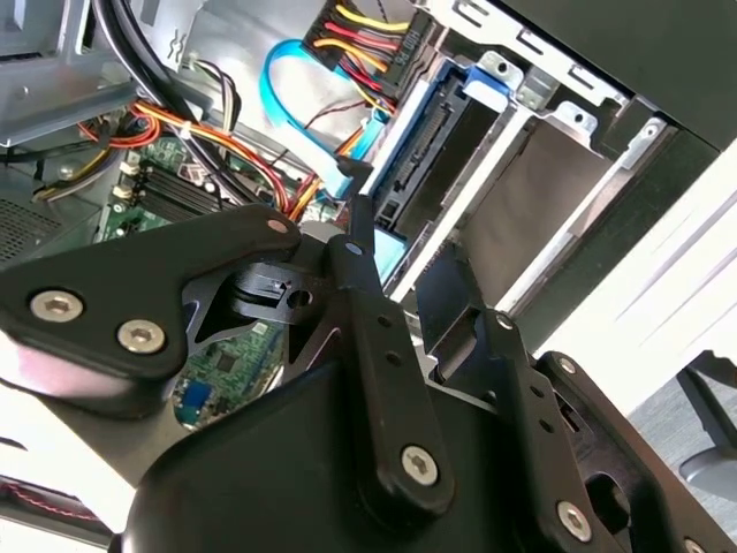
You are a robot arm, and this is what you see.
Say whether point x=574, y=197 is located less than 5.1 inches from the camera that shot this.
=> Nope
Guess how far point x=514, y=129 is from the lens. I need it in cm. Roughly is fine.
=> Estimated at 18 centimetres.
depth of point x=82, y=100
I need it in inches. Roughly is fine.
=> Its depth is about 10 inches.
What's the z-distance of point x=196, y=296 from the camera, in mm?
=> 87 millimetres from the camera.
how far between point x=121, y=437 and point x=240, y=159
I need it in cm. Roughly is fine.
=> Roughly 27 centimetres in a straight line.
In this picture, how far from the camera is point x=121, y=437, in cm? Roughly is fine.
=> I'd estimate 6 centimetres.
